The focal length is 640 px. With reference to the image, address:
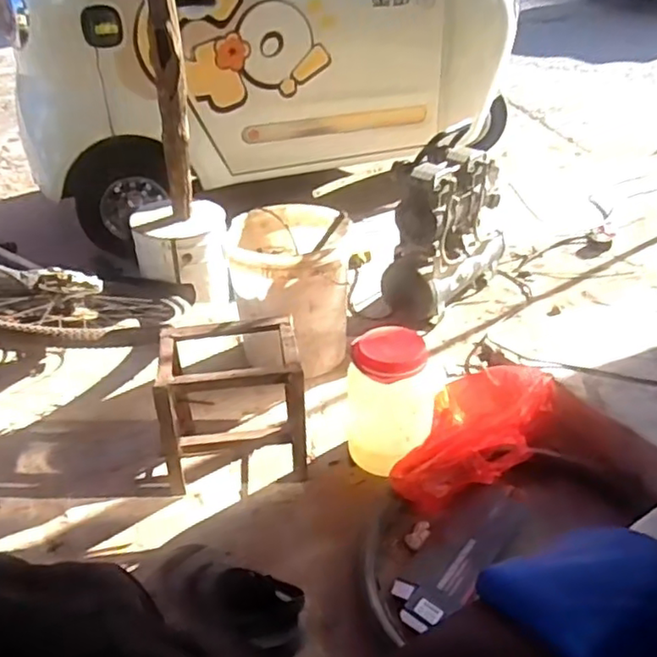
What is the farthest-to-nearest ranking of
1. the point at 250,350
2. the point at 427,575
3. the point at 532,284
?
the point at 532,284 > the point at 250,350 > the point at 427,575

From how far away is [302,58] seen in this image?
7.726 ft

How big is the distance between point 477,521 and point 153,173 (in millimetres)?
1861

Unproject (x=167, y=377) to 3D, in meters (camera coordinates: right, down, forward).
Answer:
(-0.295, 0.089, 1.161)

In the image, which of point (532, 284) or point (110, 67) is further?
point (110, 67)

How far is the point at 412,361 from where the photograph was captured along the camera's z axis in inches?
45.95

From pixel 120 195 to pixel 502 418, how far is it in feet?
5.974

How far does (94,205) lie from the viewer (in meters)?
2.467

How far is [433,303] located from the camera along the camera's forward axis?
166.4 cm

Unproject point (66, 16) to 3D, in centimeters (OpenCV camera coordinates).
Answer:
(-86.8, -103.4, 210.6)

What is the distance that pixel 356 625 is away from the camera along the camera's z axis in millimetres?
1016

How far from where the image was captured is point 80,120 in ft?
7.396

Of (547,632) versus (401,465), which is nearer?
(547,632)

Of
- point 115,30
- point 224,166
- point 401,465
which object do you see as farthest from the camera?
point 224,166

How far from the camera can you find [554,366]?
149.2 centimetres

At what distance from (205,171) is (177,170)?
1.993 feet

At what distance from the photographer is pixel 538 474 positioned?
1.282m

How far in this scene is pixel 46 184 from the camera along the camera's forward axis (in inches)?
93.88

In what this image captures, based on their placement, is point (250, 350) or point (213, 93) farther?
point (213, 93)

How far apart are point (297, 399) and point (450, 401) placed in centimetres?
33.0

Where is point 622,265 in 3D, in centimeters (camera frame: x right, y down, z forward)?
(91.2, -19.5, 196.9)

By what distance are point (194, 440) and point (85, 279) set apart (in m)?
0.759

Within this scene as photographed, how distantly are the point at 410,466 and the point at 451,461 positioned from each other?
0.270 ft
